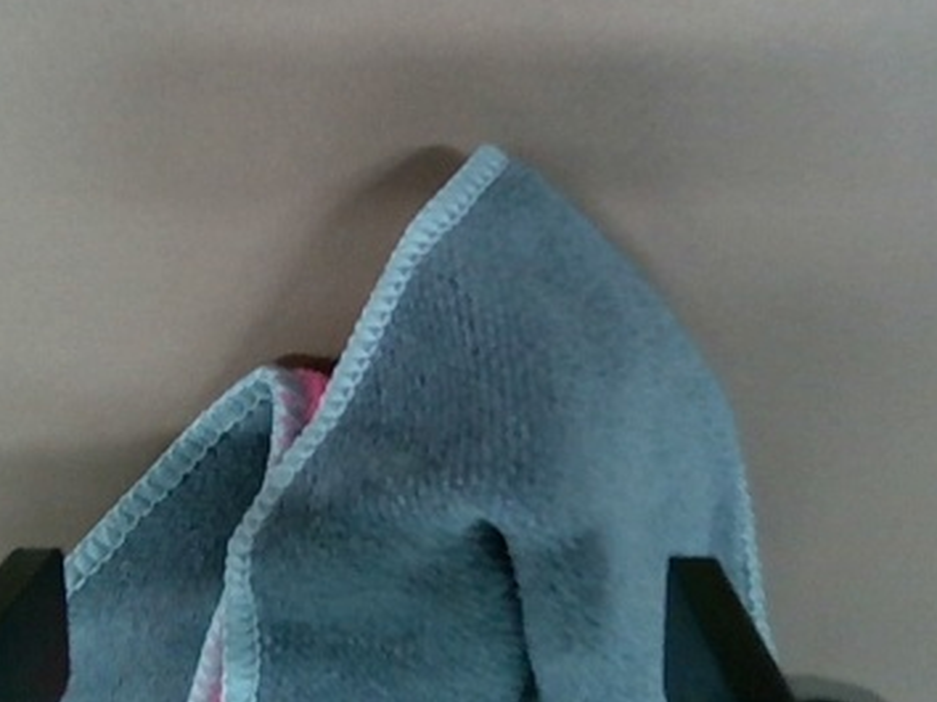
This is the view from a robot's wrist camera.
Q: Determine the axial distance between the fingertips and the towel at pixel 393,568.
A: Approx. 0.8 cm
